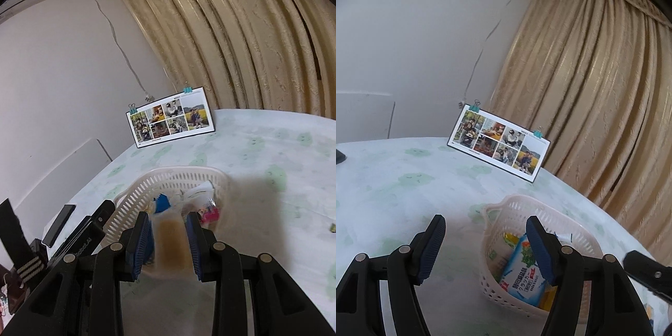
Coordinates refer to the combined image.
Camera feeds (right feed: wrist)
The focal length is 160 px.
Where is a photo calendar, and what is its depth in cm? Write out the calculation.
Position in the image: (499, 143)
Opposite edges: (456, 122), (542, 161)
Span in the image = √((542 - 456)² + (161 - 122)²) = 94 px
Real span ≈ 29.1 cm
Depth = focal length × real span / span in the image = 160 × 29.1 / 94 = 49.5 cm
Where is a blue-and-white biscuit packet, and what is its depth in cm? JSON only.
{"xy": [523, 278], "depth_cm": 12.3}
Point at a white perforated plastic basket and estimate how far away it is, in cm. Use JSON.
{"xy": [539, 208], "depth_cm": 22.0}
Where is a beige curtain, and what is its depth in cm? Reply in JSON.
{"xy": [601, 104], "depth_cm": 64.8}
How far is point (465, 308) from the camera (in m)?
0.12
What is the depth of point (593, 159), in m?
0.82
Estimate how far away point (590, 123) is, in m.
0.71
